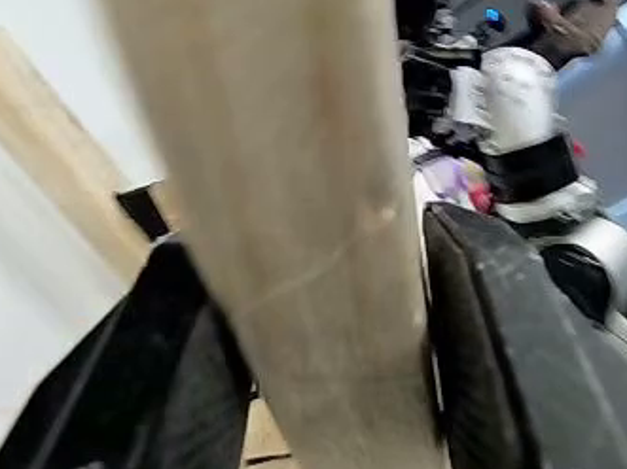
depth from camera for the leg located at x=304, y=201
[cm] Just the number.
6.0

I'm trying to tell which is farther from the camera, the spot at pixel x=169, y=314 or the spot at pixel x=8, y=260.
spot at pixel x=8, y=260

Do you think the spot at pixel x=249, y=186 or the spot at pixel x=10, y=72 is closer to the camera?
spot at pixel x=249, y=186

Give me the depth of the spot at pixel x=207, y=216. [cm] Just the number.
6.2

More than 6 cm between the camera and the spot at pixel x=408, y=468? True or false?
true

How far does the camera sit from the spot at pixel x=233, y=367? [cm] Just the number.
7.5

